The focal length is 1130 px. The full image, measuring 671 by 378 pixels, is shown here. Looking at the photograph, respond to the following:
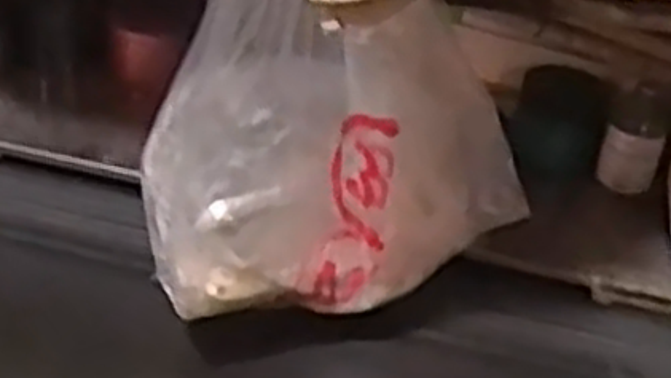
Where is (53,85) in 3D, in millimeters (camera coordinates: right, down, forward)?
(-279, -102, 1096)

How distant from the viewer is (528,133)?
1.049 metres

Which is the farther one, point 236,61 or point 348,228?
point 348,228

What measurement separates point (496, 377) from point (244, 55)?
306 millimetres

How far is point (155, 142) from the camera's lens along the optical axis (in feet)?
2.660

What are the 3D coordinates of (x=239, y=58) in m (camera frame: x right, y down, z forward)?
(-0.062, -0.084, 0.724)

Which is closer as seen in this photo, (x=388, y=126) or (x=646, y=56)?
(x=388, y=126)

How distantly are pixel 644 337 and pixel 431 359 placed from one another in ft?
0.549

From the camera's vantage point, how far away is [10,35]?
105.0 centimetres

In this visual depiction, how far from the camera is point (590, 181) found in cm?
103.3

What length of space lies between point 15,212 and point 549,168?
0.475m

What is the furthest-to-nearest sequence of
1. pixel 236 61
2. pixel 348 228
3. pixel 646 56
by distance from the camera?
pixel 646 56, pixel 348 228, pixel 236 61

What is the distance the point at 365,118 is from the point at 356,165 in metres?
0.033

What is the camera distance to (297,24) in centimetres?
72.3

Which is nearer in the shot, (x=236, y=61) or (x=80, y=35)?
(x=236, y=61)

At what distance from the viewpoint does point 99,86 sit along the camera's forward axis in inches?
43.68

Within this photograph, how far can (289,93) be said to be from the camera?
0.744 m

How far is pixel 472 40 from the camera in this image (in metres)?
1.048

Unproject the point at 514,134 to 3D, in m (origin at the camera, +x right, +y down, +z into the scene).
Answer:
(0.162, -0.050, 1.053)

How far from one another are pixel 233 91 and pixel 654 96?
1.416ft

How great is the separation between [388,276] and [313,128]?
13.3 centimetres

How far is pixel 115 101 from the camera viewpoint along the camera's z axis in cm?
112.2

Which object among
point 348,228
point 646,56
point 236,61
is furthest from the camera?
point 646,56
